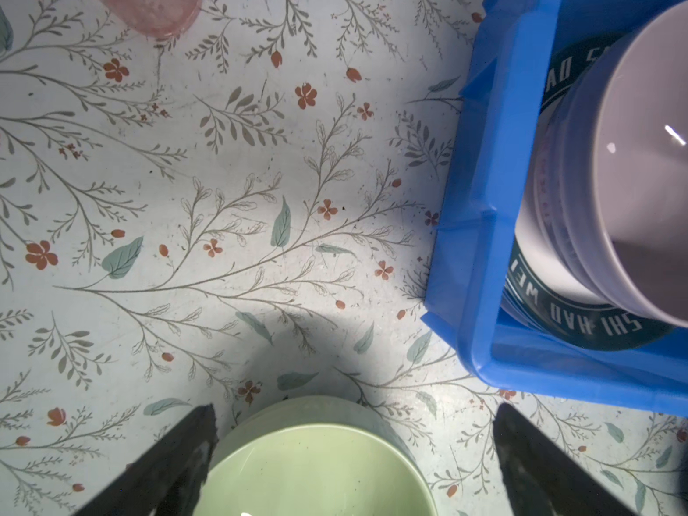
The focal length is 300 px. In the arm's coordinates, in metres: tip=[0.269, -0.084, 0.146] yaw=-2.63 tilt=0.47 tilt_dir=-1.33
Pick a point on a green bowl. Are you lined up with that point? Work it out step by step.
Green bowl: pixel (317, 468)
Where the gripper would land: (323, 322)
Offset right in the picture ~ -0.005 m
Offset up in the picture ~ -0.107 m
Picture right, in the arm's axes = (cos(yaw), sin(yaw)) = (cos(-2.63), sin(-2.63)) = (-0.872, -0.490)
Picture up, in the arm's axes = (-sin(yaw), cos(yaw)) = (0.490, -0.872)
Move = offset right * picture right + offset up * picture up = -0.005 * (-0.872, -0.490) + (-0.107) * (0.490, -0.872) = (-0.048, 0.096) m
New position = tip + move = (0.269, -0.084) + (-0.048, 0.096) = (0.221, 0.012) m
Distance to move = sqrt((-0.048)**2 + 0.096**2) = 0.107 m
Lined up (within 0.02 m)? 0.107 >= 0.02, so no
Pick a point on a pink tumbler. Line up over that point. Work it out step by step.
Pink tumbler: pixel (148, 12)
Where the gripper would land: (323, 322)
Offset right in the picture ~ -0.106 m
Offset up in the picture ~ 0.185 m
Picture right, in the arm's axes = (cos(yaw), sin(yaw)) = (cos(-2.63), sin(-2.63)) = (-0.872, -0.490)
Picture up, in the arm's axes = (-sin(yaw), cos(yaw)) = (0.490, -0.872)
Move = offset right * picture right + offset up * picture up = -0.106 * (-0.872, -0.490) + 0.185 * (0.490, -0.872) = (0.183, -0.109) m
New position = tip + move = (0.269, -0.084) + (0.183, -0.109) = (0.452, -0.193) m
Distance to move = sqrt(0.183**2 + (-0.109)**2) = 0.213 m
Lined up already (within 0.02 m)? 0.213 >= 0.02, so no
